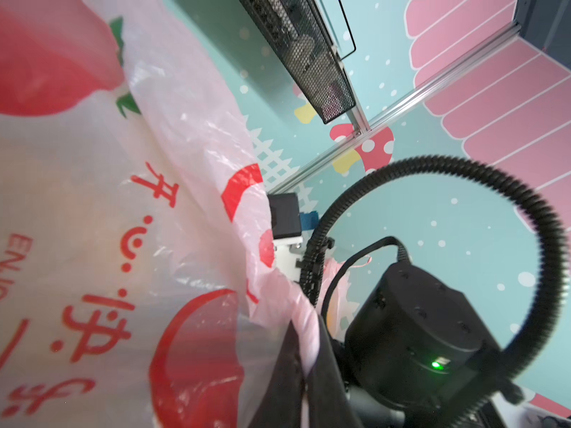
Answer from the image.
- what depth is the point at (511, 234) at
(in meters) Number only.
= 0.551
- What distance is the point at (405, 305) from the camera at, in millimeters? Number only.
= 126
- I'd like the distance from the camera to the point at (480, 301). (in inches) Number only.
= 21.8
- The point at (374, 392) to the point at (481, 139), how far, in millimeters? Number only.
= 780
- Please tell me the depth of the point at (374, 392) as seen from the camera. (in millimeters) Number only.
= 133
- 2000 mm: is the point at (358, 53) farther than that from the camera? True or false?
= False.
